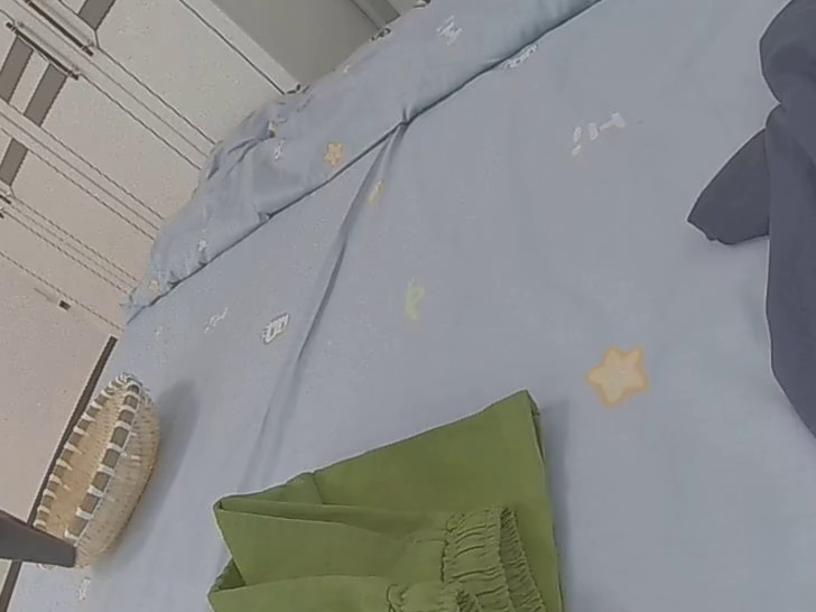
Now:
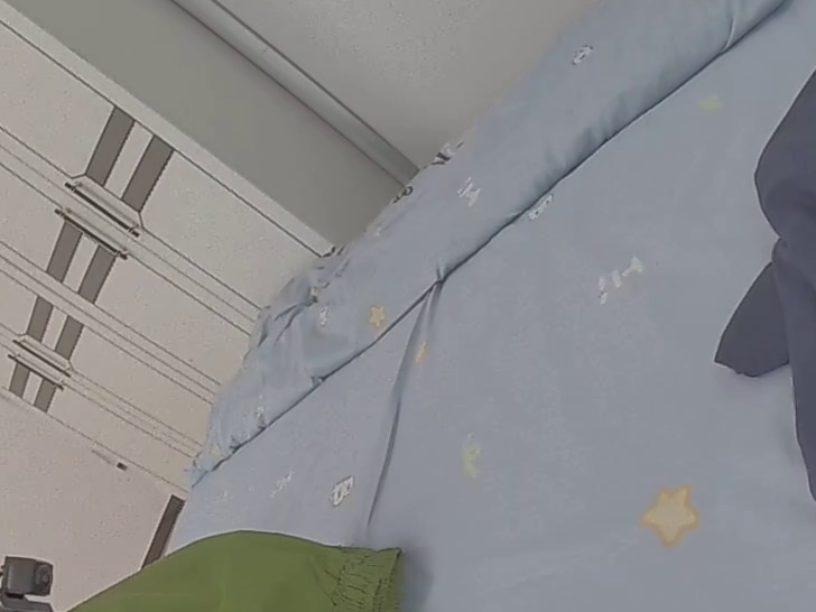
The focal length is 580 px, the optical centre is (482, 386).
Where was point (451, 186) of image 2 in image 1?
[430, 25]
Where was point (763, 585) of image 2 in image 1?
[708, 459]
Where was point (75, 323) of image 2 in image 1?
[19, 146]
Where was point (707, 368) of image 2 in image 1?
[679, 228]
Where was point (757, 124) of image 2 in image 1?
[769, 0]
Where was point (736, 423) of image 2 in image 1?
[702, 288]
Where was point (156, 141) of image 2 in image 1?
out of view
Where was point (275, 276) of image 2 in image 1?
[233, 109]
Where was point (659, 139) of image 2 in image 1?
[662, 1]
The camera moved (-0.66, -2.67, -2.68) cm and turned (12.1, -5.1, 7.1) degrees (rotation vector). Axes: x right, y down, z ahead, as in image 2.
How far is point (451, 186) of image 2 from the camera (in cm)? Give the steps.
In image 1: (430, 25)
Lens distortion: too large to triangulate
Estimated depth ≈ 80.1 cm
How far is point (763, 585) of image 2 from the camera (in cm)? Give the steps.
In image 1: (708, 459)
Lens distortion: too large to triangulate
Estimated depth ≈ 25.9 cm
